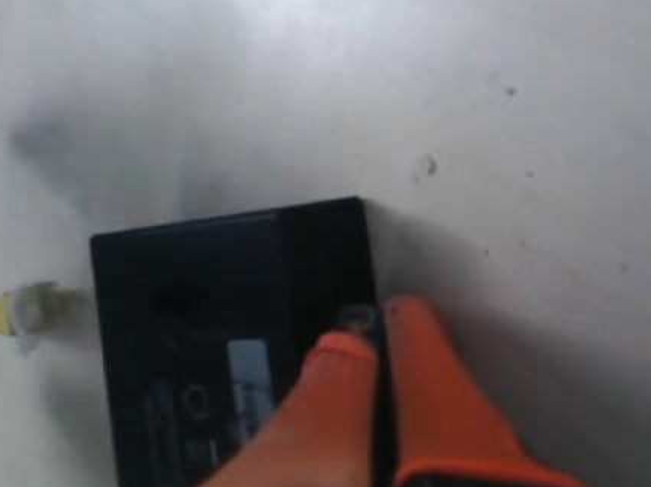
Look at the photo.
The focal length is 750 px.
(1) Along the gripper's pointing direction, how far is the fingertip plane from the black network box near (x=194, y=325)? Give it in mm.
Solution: 8
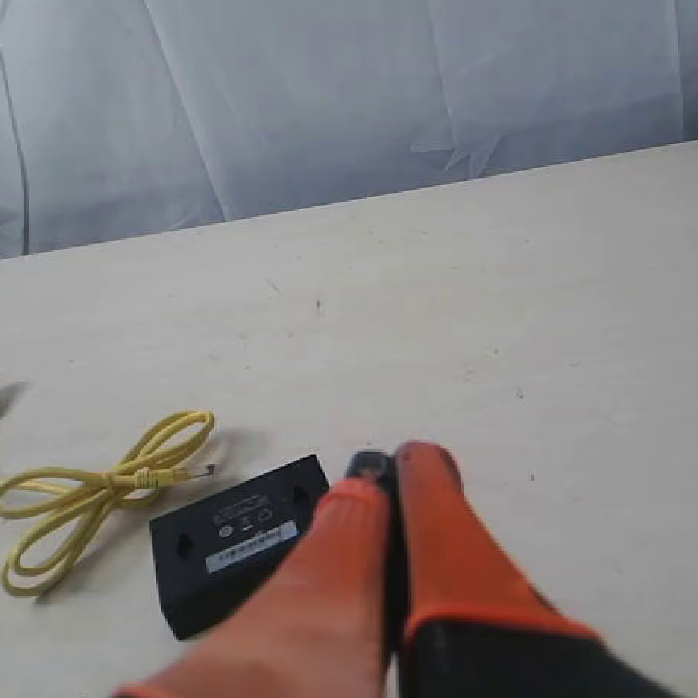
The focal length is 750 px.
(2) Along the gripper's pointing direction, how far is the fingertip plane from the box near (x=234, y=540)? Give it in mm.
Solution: 169
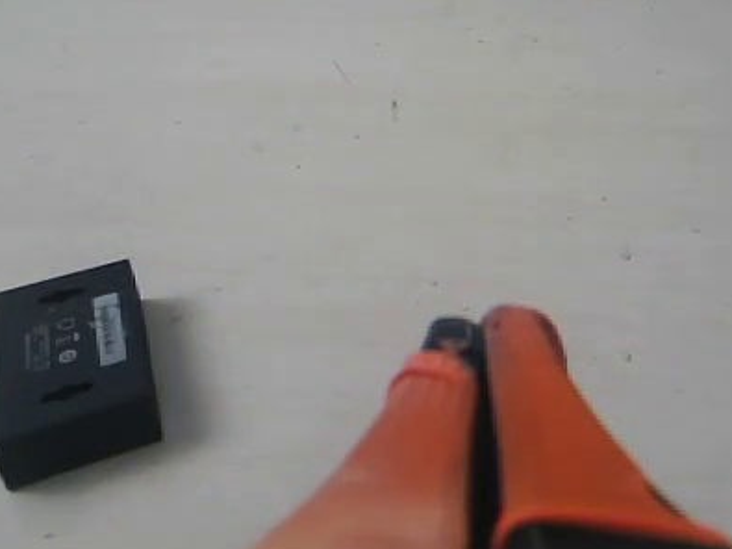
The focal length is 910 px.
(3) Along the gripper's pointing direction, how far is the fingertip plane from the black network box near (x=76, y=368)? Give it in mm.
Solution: 176
